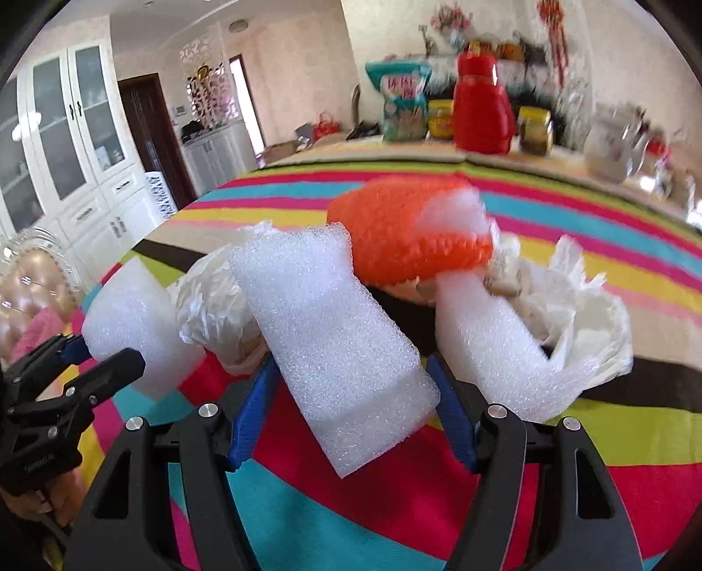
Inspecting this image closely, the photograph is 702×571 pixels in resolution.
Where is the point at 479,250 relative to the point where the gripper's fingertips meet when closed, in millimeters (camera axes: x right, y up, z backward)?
(66, 57, -2)

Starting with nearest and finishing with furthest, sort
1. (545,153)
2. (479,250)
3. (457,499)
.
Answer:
(457,499) → (479,250) → (545,153)

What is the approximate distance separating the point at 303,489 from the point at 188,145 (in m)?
3.761

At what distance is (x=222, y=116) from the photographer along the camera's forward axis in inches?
102.09

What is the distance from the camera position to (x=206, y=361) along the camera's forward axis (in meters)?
0.192

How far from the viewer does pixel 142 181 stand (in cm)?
146.0

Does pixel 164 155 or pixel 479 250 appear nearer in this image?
pixel 479 250

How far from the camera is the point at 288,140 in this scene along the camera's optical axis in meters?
3.721

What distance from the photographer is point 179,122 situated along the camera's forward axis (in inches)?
95.17

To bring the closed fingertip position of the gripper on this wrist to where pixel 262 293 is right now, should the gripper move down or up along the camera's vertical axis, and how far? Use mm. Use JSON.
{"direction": "up", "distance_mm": 35}

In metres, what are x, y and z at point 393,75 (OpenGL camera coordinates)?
(0.102, 0.540, -0.518)

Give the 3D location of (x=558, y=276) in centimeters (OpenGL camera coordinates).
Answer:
(12.4, 0.8, -12.9)

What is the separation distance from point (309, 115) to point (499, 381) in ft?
14.059

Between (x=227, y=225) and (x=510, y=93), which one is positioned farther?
(x=510, y=93)

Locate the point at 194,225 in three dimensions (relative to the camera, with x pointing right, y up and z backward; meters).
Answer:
(-0.308, 0.126, -0.451)

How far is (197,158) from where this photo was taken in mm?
2722

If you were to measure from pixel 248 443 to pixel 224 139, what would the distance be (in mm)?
3411

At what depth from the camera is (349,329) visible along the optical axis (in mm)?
111

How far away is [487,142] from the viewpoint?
0.457 metres

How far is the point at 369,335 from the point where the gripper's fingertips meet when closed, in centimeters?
2.7

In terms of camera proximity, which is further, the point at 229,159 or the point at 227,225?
the point at 229,159

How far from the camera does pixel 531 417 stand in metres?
0.088

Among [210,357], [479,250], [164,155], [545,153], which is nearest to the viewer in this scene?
[479,250]

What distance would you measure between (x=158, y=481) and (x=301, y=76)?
4344 millimetres

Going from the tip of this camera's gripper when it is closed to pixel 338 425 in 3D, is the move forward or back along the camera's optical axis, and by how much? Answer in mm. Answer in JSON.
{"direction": "back", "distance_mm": 36}

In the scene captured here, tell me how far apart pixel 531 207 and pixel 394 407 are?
0.320m

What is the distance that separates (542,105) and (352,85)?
2.554m
